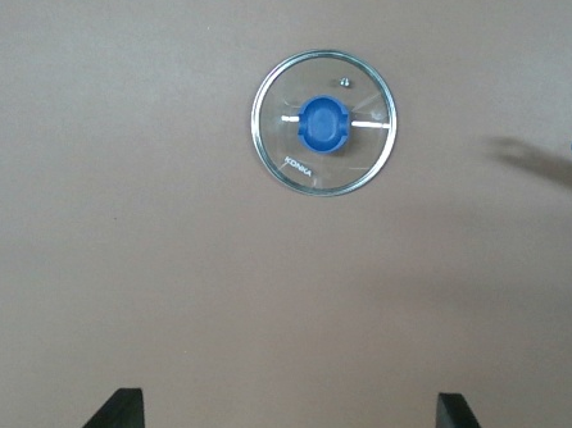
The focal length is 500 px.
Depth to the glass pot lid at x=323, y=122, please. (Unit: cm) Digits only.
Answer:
54.1
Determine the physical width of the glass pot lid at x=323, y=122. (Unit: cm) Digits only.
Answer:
17.2
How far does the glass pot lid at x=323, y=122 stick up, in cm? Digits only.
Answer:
6.1
